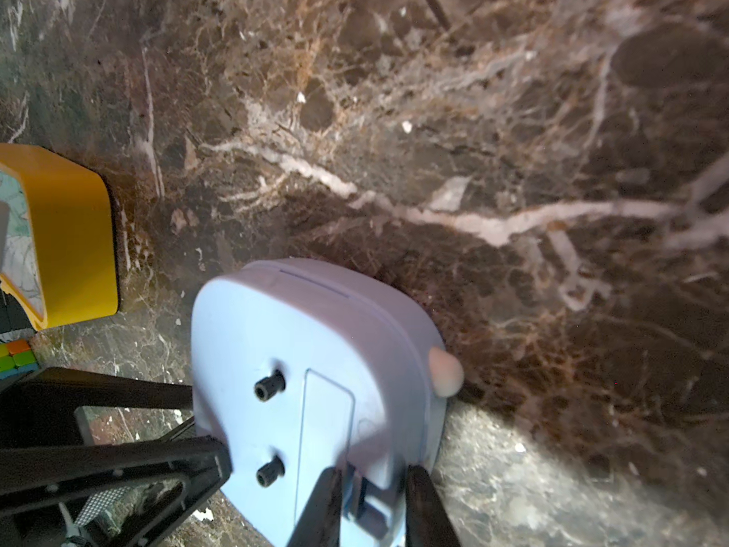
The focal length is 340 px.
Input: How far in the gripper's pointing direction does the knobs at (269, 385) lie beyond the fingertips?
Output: 13 mm.
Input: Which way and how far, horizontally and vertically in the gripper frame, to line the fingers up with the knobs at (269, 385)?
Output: Left: 30 mm, up: 20 mm.
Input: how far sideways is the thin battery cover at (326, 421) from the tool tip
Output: Left: 13 mm.
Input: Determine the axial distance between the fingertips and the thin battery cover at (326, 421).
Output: 7 mm.
